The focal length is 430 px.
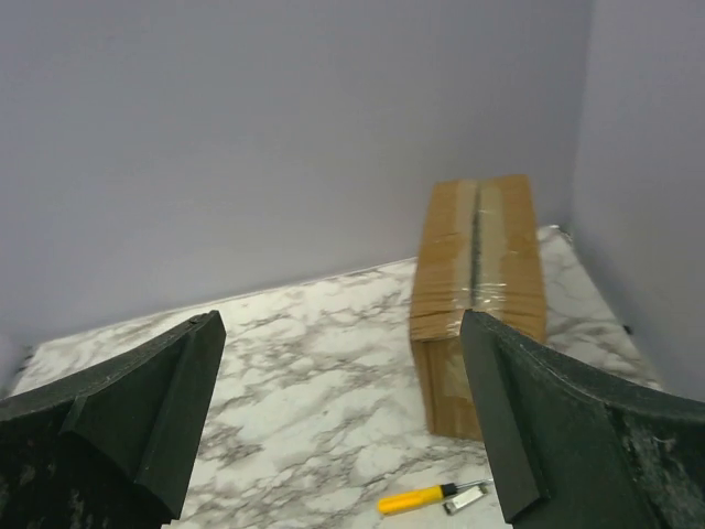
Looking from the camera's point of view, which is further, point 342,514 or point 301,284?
point 301,284

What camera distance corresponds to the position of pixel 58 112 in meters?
0.617

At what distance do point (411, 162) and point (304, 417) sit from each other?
17.31 inches

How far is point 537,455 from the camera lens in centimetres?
9.4

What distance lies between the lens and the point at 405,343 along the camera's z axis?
709mm

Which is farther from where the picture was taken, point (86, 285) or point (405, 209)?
point (86, 285)

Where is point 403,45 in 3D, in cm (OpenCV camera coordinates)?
(6.5, -30.3, 58.7)

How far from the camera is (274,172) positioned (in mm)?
710

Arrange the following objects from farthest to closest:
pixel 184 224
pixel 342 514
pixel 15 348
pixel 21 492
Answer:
pixel 15 348 → pixel 184 224 → pixel 342 514 → pixel 21 492

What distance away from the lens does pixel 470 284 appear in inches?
19.20

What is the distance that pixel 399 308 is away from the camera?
2.507ft

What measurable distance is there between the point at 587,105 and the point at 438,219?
12.19 inches

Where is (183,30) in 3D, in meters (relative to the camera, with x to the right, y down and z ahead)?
(-0.224, -0.308, 0.554)

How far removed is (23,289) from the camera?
846mm

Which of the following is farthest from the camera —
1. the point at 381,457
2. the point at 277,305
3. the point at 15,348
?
the point at 15,348

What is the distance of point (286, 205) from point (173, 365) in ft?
2.173

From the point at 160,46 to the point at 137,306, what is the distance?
544 mm

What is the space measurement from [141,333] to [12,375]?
1.028ft

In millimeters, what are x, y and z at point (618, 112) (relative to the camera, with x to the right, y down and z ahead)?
(355, -209, 577)

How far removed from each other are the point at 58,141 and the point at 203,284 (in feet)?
1.151

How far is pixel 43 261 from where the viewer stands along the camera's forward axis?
80.4 cm

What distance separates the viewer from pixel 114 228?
2.504 ft

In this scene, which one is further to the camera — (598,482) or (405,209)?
(405,209)
